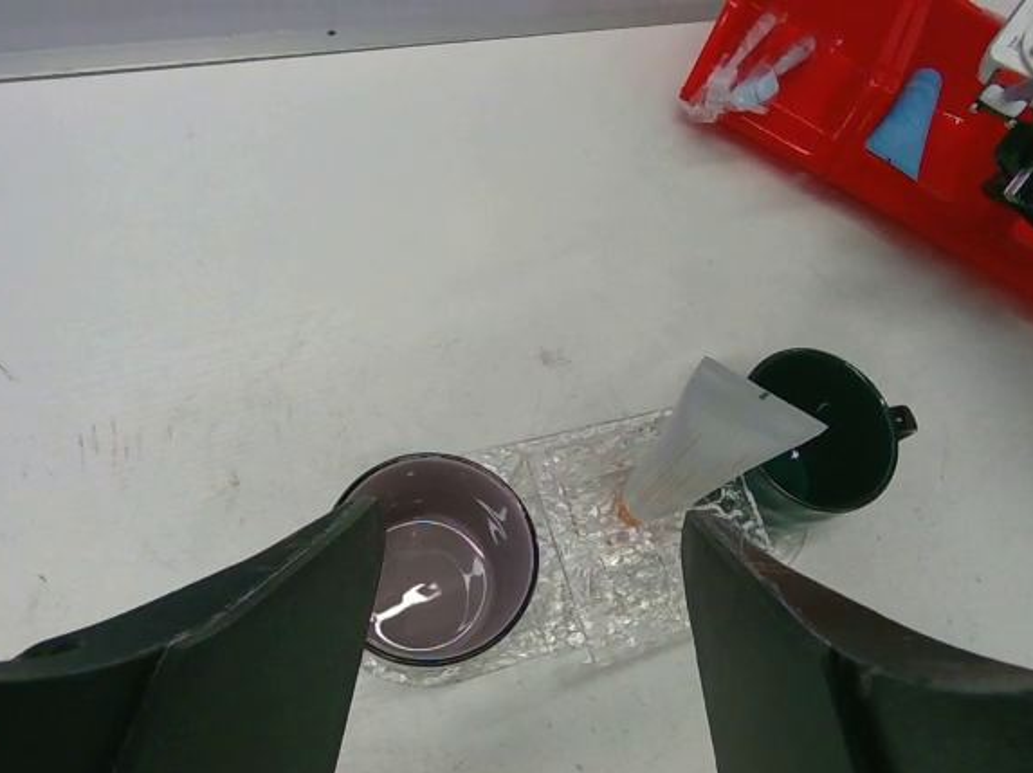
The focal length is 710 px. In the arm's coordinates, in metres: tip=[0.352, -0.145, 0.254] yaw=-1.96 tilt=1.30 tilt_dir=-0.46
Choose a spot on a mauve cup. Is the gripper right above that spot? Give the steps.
Mauve cup: pixel (458, 572)
Spot straight below the gripper: (446, 646)
Offset right in the image ≈ 0.005 m
Offset up in the image ≈ 0.038 m
Image right, in the arm's axes = (cos(yaw), sin(yaw)) = (cos(-1.96), sin(-1.96)) = (-0.379, -0.925)
Image up, in the arm's axes = (-sin(yaw), cos(yaw)) = (0.925, -0.379)
Move = offset right × image right + offset up × image up = 0.005 × (-0.379, -0.925) + 0.038 × (0.925, -0.379) = (0.033, -0.019) m
New position = tip + move = (0.352, -0.145) + (0.033, -0.019) = (0.385, -0.164) m
Length of the move = √(0.033² + (-0.019)²) = 0.038 m
Lined up (within 0.02 m)? 0.038 ≥ 0.02, so no
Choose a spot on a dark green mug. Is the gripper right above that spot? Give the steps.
Dark green mug: pixel (831, 476)
Spot straight below the gripper: (446, 646)
Offset right in the image ≈ 0.210 m
Offset up in the image ≈ 0.097 m
Image right, in the arm's axes = (cos(yaw), sin(yaw)) = (cos(-1.96), sin(-1.96)) = (-0.379, -0.925)
Image up, in the arm's axes = (-sin(yaw), cos(yaw)) = (0.925, -0.379)
Move = offset right × image right + offset up × image up = 0.210 × (-0.379, -0.925) + 0.097 × (0.925, -0.379) = (0.010, -0.231) m
New position = tip + move = (0.352, -0.145) + (0.010, -0.231) = (0.362, -0.376) m
Length of the move = √(0.010² + (-0.231)²) = 0.231 m
Lined up (within 0.02 m)? 0.231 ≥ 0.02, so no
